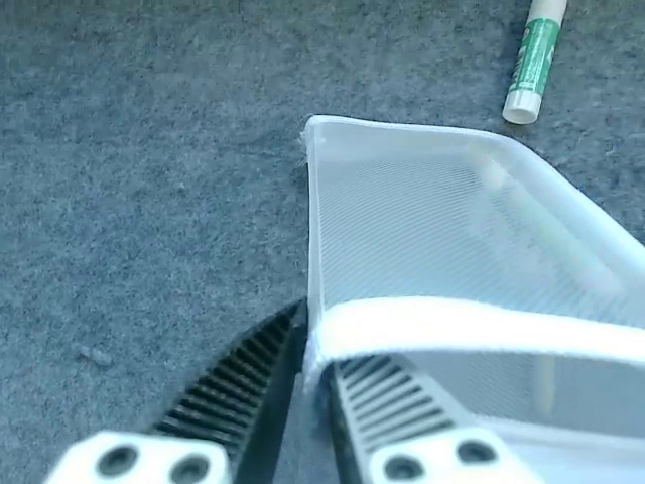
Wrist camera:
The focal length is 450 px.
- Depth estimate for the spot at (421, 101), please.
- 11.5 inches
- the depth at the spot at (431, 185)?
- 9.4 inches
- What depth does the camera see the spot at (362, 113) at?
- 11.7 inches
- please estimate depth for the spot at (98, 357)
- 11.8 inches
